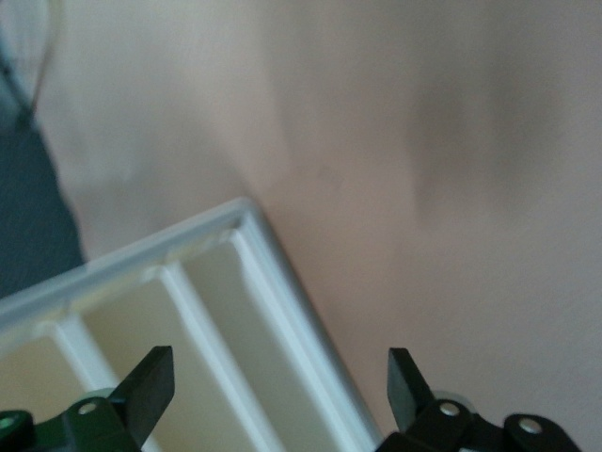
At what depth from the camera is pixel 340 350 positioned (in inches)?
12.09

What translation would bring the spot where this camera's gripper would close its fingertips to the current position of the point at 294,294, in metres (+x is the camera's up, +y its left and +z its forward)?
(0.009, -0.003, 0.137)

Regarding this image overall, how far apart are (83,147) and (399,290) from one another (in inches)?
17.33

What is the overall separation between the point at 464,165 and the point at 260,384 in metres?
0.25

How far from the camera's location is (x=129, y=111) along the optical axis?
0.37 metres

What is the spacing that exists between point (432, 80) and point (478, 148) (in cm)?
4.3

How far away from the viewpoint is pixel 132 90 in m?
0.36

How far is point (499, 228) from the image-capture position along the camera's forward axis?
19.4 cm

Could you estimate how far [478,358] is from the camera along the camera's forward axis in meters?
0.23

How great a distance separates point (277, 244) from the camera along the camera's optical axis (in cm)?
30.8

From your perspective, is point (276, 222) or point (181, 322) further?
point (276, 222)

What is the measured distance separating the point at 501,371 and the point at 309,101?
0.21 metres

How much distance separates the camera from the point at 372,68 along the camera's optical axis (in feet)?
0.67

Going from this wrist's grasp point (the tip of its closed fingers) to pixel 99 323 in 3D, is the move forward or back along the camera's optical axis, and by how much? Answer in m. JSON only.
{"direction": "forward", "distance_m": 0.040}

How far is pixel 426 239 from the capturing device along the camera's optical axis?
0.730 ft

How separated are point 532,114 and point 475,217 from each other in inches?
2.30

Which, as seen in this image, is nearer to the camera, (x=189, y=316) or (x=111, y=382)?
(x=111, y=382)

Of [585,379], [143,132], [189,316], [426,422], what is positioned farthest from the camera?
[143,132]

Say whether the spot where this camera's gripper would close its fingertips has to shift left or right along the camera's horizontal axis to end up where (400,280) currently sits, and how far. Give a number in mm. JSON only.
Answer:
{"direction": "right", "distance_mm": 75}

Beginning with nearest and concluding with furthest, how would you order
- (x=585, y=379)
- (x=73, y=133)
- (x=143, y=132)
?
1. (x=585, y=379)
2. (x=143, y=132)
3. (x=73, y=133)

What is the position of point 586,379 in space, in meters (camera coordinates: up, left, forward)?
(-0.080, -0.152, 0.194)

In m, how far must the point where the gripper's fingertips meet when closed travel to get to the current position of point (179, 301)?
0.11

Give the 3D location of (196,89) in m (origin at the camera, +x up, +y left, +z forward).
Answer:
(0.116, 0.090, 0.302)

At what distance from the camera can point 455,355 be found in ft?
0.79

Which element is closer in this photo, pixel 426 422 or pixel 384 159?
pixel 426 422

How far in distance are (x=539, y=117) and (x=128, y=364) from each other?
0.25 meters

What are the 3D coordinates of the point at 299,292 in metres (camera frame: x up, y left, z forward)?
(-0.052, 0.004, 0.307)
